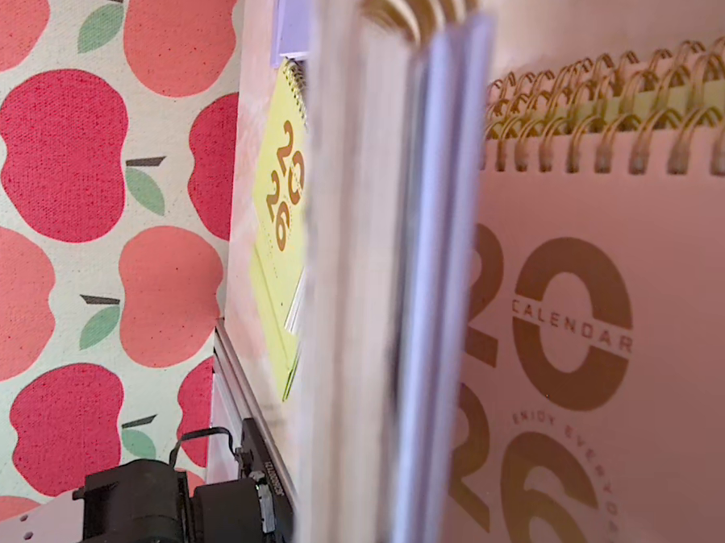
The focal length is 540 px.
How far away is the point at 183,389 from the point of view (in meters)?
0.754

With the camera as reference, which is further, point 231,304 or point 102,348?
point 102,348

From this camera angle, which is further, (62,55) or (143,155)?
(143,155)

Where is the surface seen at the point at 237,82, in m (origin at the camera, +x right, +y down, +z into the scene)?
(-0.156, -0.221, 0.665)

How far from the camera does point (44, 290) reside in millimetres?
644

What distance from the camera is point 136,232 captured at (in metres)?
0.668

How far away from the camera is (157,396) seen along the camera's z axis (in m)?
0.742

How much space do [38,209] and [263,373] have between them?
339mm

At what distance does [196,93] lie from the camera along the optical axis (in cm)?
64.9

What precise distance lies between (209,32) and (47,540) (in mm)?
515

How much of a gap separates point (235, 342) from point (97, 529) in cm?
26.2

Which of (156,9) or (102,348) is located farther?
(102,348)

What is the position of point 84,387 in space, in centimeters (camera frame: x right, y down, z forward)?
(-36.1, 13.9, 69.7)

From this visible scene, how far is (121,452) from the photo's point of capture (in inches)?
29.29

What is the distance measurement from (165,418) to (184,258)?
22.0 cm

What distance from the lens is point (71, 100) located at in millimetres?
597

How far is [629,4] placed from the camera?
152 mm

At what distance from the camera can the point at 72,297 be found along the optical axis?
0.659 m

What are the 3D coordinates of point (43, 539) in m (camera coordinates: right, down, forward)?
(-0.220, 0.172, 0.374)

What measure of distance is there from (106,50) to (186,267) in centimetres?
26.0

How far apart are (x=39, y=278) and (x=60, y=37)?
0.260 meters
